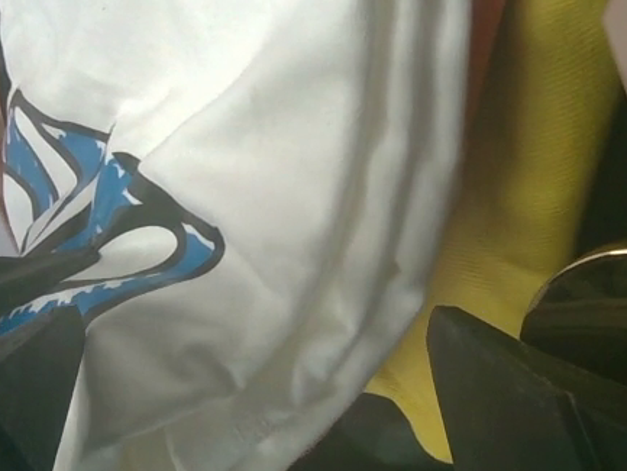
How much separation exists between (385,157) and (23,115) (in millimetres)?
216

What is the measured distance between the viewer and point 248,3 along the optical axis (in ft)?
0.425

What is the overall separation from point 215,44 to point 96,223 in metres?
0.089

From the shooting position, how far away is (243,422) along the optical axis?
0.142 metres

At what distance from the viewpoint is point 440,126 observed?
4.75 inches

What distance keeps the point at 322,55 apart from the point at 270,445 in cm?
8.7

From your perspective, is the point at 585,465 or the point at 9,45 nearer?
the point at 585,465

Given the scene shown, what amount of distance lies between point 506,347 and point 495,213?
0.055 metres

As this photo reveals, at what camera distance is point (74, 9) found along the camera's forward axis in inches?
8.12

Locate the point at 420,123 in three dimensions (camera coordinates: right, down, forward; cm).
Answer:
(2.0, -2.1, 11.8)

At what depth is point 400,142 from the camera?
11.8 cm

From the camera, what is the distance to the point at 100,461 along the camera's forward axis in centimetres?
13.6

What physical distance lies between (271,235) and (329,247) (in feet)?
0.048

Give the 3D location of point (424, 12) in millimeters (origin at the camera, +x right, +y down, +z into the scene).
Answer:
(18, -37, 107)

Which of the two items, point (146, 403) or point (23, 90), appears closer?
point (146, 403)

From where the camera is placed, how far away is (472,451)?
0.398ft

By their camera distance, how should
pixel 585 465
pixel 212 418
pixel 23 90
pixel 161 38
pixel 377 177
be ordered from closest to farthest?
pixel 585 465 < pixel 377 177 < pixel 212 418 < pixel 161 38 < pixel 23 90

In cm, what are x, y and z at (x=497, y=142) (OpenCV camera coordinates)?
(4.3, -2.2, 15.1)

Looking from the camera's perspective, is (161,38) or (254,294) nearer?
(254,294)

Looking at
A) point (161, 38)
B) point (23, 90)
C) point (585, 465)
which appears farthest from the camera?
point (23, 90)

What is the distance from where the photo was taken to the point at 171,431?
0.143 metres

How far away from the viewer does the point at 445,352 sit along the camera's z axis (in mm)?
137

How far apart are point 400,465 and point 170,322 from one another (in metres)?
0.144
